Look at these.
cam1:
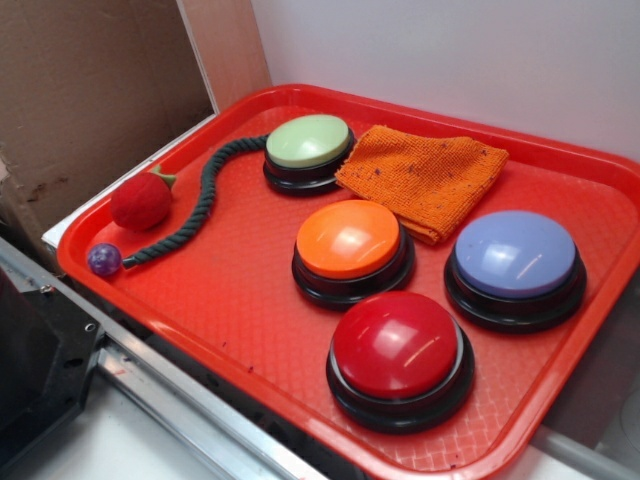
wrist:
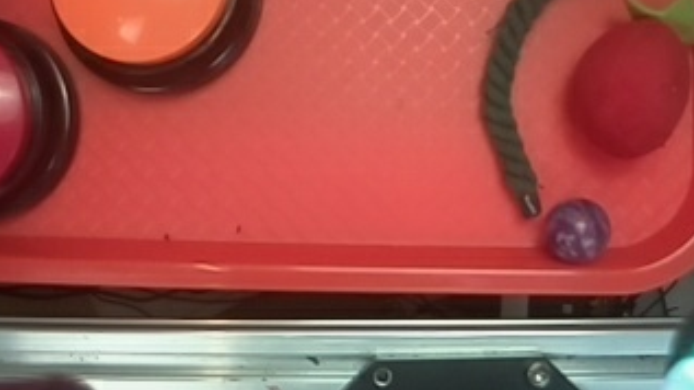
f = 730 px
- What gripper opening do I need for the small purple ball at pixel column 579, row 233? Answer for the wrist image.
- 2.5 cm.
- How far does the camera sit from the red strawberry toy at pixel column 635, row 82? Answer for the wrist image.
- 26.9 cm.
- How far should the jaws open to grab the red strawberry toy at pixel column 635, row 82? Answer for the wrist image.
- 4.1 cm.
